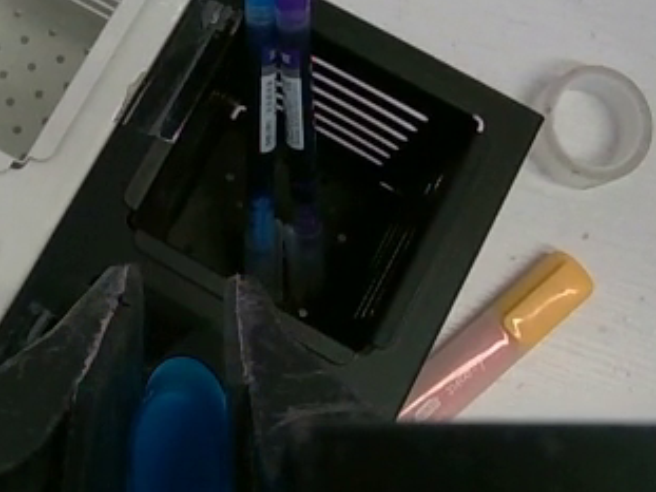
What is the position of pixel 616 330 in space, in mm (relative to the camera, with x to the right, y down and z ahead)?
(124, 36, 381)

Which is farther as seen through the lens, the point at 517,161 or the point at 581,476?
the point at 517,161

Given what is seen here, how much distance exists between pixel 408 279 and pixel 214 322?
0.419ft

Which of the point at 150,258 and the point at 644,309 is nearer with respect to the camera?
the point at 150,258

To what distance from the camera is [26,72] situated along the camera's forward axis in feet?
1.09

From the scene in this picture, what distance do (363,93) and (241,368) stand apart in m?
0.18

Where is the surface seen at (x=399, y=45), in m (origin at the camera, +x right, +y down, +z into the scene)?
(0.020, -0.059, 0.243)

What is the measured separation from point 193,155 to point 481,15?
18.5cm

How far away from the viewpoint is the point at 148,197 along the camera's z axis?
23.4cm

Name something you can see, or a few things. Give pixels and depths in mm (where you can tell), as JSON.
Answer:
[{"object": "blue marker", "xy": [180, 465]}, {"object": "pink-and-orange highlighter", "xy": [496, 328], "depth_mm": 360}, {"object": "clear tape ring", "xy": [597, 123]}, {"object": "black organizer box", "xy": [444, 191], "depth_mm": 247}]

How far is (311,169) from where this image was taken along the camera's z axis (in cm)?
27.8

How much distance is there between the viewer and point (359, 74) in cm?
25.2

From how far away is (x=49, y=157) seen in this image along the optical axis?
0.22 meters

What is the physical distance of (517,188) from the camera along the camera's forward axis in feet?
1.25

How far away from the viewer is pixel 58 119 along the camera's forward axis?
0.742 ft

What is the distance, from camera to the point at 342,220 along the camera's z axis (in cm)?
34.4

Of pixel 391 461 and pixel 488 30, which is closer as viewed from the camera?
pixel 391 461

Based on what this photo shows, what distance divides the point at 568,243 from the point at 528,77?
7.7 cm
